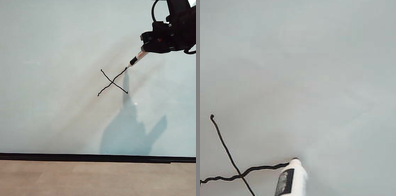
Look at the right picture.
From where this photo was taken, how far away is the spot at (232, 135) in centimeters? 21.6
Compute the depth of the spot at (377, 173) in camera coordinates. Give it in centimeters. 16.4
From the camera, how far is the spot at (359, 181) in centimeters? 17.1
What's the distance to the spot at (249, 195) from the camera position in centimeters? 22.4
